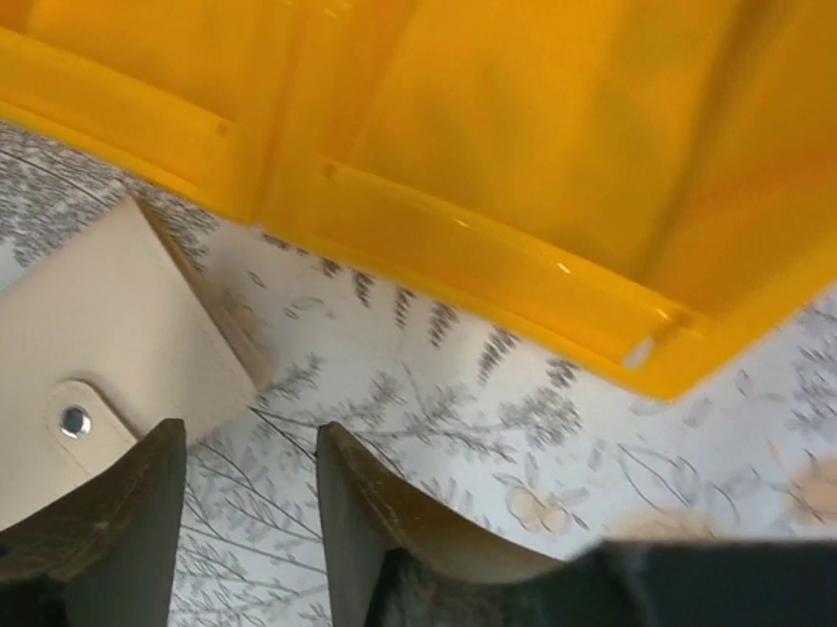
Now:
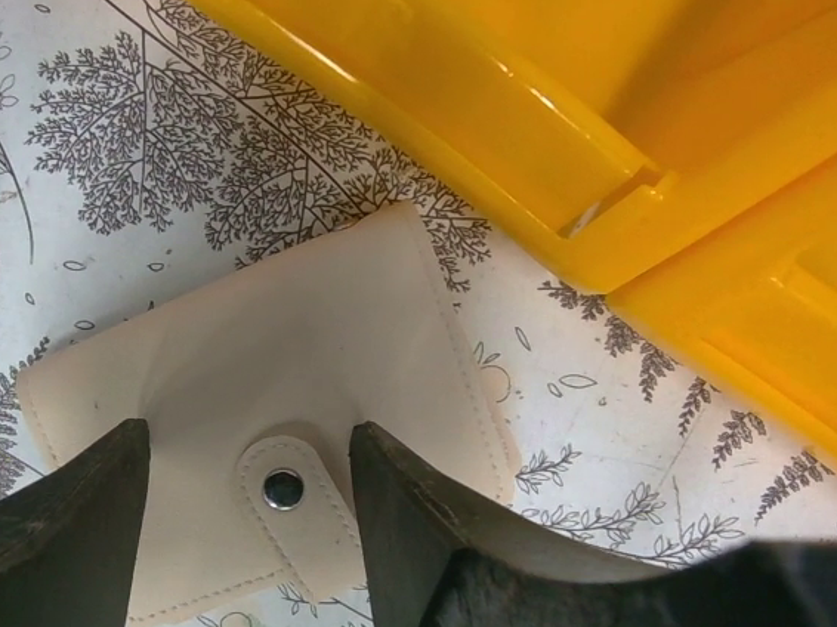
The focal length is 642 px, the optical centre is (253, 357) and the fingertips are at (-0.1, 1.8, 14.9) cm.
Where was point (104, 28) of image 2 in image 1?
out of view
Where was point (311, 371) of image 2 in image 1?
[85, 334]
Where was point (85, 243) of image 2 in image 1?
out of view
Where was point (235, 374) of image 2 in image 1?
[33, 346]
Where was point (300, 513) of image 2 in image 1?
[91, 437]
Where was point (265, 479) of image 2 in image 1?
[60, 417]
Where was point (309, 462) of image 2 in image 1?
[90, 397]
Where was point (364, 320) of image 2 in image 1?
[114, 286]
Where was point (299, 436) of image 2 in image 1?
[80, 380]
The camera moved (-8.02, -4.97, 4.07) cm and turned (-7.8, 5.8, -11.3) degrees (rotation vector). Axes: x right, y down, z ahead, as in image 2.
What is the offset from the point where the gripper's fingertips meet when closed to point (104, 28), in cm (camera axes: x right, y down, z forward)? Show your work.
Same point in image 1: out of view, so can't triangulate
Depth by eye ≈ 15.9 cm
Right of the camera = (x − centre x) × depth / focal length = (104 − 253) × 15.9 / 642 = -3.7 cm
Down from the camera = (y − centre y) × depth / focal length = (28 − 357) × 15.9 / 642 = -8.1 cm
From the fingertips = (right, down, depth) − fingertips = (-3.7, -8.1, 15.9) − (-0.1, 1.8, 14.9) = (-3.6, -9.9, 1.0) cm
Between the fingers? no
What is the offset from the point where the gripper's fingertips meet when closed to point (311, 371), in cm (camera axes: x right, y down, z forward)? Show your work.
Same point in image 1: (85, 334)
Lens distortion: small
With the camera's turn undone = (85, 334) rotated by (7.8, -5.8, 11.3) degrees = (27, 203)
Parallax in x = 27 − 311 = -284 px
Pixels from centre = 27 − 253 = -226 px
Depth = (focal length × move right − pixels from centre × move ahead) / parallax = (642 × (-8.02) − (-226) × 4.07) / (-284) = (-5148.84 − (-919.82)) / (-284) = -4229.02 / (-284) = 14.9 cm
Right of the camera = (x − centre x) × depth / focal length = (311 − 253) × 14.9 / 642 = 1.3 cm
Down from the camera = (y − centre y) × depth / focal length = (371 − 357) × 14.9 / 642 = 0.3 cm
From the fingertips = (right, down, depth) − fingertips = (1.3, 0.3, 14.9) − (-0.1, 1.8, 14.9) = (1.4, -1.5, 0.0) cm
Between the fingers? maybe
